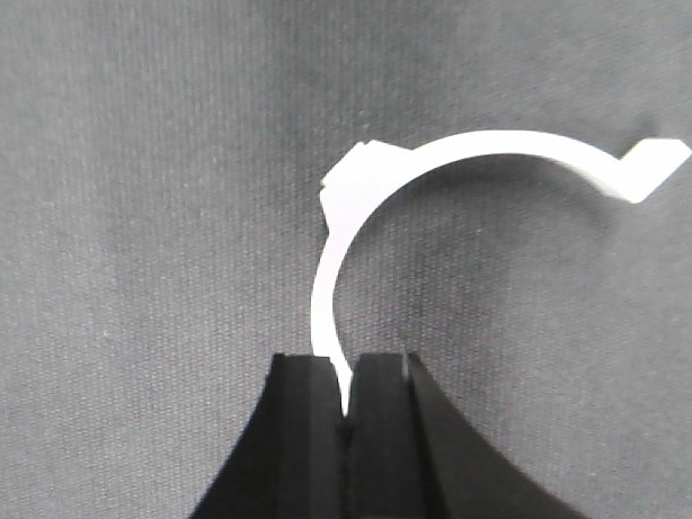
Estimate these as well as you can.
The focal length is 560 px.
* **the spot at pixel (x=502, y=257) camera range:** 18.6 cm
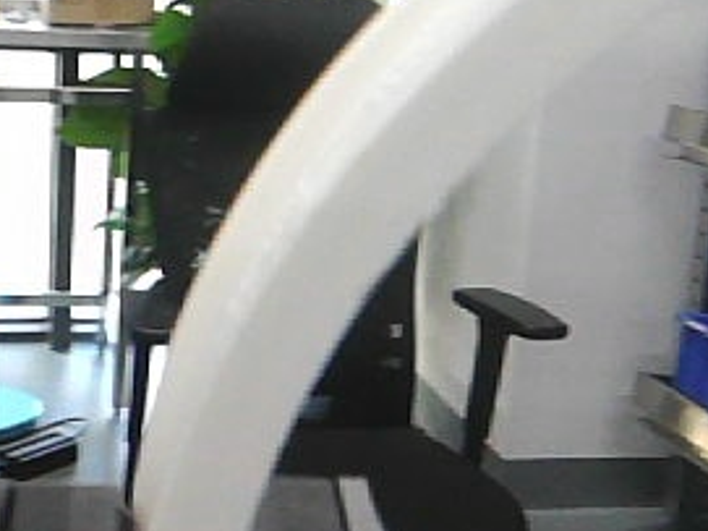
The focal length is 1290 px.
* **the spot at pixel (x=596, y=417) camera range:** 262.6 cm
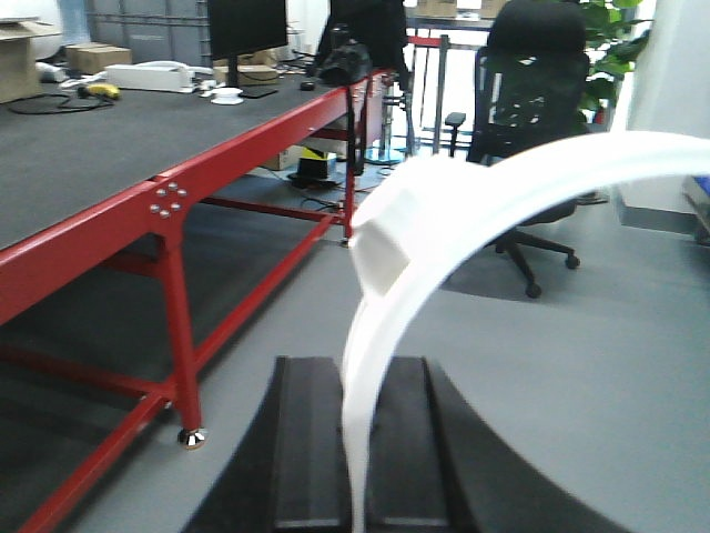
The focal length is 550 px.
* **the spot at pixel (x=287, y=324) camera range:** 196.7 cm
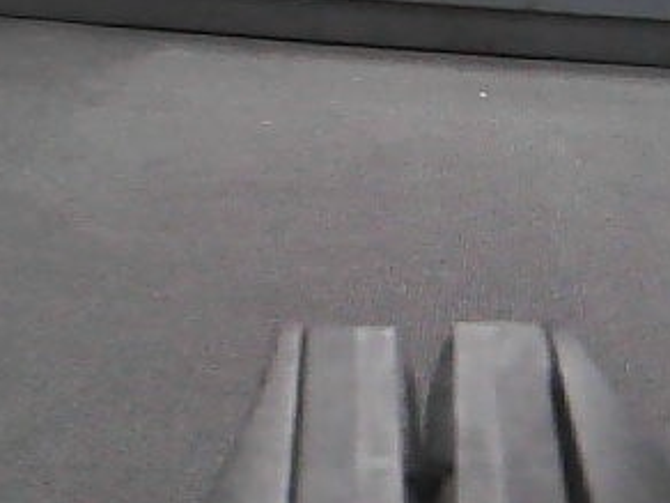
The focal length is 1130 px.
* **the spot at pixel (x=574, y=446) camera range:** 9.5 cm
